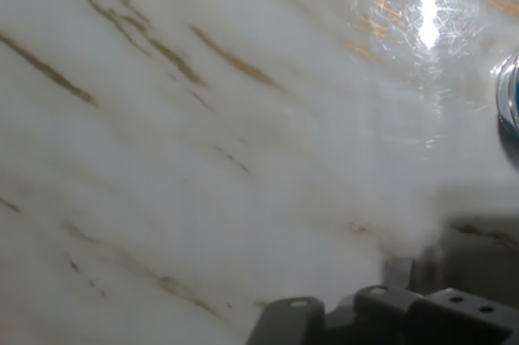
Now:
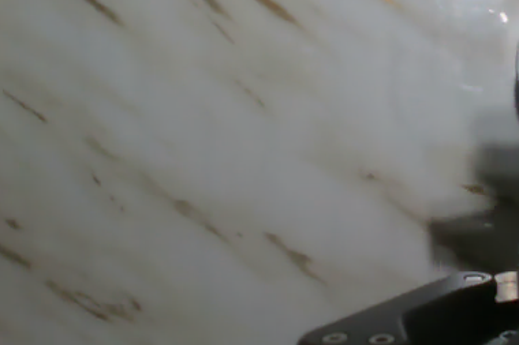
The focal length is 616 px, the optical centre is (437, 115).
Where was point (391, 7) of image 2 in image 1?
[369, 60]
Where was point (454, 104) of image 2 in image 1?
[440, 148]
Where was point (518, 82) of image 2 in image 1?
[501, 118]
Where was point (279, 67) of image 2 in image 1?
[262, 131]
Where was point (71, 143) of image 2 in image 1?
[51, 233]
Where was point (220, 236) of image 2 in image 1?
[213, 313]
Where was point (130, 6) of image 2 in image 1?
[106, 86]
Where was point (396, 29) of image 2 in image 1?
[376, 81]
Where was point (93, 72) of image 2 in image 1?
[71, 157]
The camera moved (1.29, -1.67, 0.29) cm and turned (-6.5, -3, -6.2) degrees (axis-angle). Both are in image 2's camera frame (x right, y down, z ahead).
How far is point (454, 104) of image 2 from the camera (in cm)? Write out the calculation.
Same point in image 1: (440, 148)
Lens distortion: small
Corrected for the turn = (440, 148) rotated by (6.5, 3, 6.2) degrees = (472, 80)
Shift in y = 80 - 104 = -24 px
Pixels from centre = 80 - 115 = -35 px
Depth = (focal length · move down - pixels from centre · move ahead) / shift = (616 · (-1.67) - (-35) · 0.29) / (-24) = (-1028.72 - (-10.15)) / (-24) = -1018.57 / (-24) = 42.4 cm
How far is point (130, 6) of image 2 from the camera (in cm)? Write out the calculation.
Same point in image 1: (106, 86)
Lens distortion: small
Corrected for the turn = (106, 86) rotated by (6.5, 3, 6.2) degrees = (151, -17)
Shift in y = -17 - 6 = -23 px
Pixels from centre = -17 - 115 = -132 px
Depth = (focal length · move down - pixels from centre · move ahead) / shift = (616 · (-1.67) - (-132) · 0.29) / (-23) = (-1028.72 - (-38.28)) / (-23) = -990.44 / (-23) = 43.1 cm
